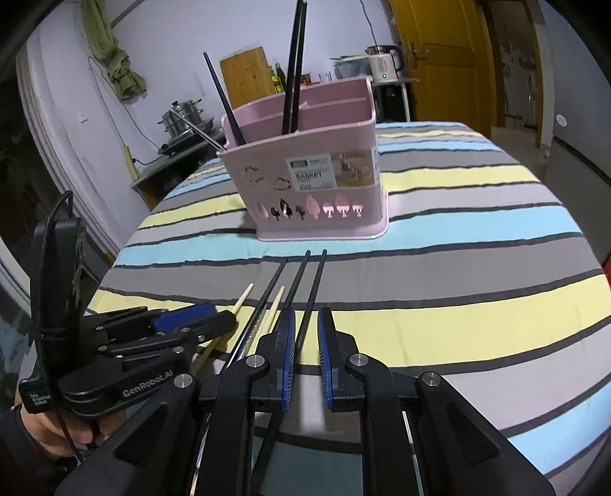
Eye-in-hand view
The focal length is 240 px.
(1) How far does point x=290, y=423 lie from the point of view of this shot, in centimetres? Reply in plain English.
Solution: Depth: 12.4 centimetres.
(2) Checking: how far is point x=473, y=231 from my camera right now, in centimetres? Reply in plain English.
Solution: It's about 17.9 centimetres away.
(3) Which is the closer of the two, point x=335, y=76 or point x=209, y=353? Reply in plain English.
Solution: Point x=209, y=353.
